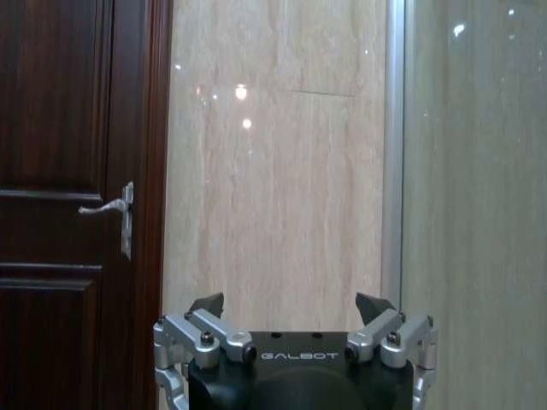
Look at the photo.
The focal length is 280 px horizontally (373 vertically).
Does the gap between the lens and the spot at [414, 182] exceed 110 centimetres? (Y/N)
N.
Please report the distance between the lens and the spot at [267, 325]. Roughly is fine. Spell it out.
Sixty-three centimetres.
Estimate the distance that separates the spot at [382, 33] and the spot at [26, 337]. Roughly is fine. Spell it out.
One hundred six centimetres.
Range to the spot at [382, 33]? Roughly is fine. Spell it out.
Sixty-seven centimetres.
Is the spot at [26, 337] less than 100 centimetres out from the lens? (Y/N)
Y.
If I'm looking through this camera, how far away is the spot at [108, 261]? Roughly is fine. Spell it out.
Seventy-one centimetres.
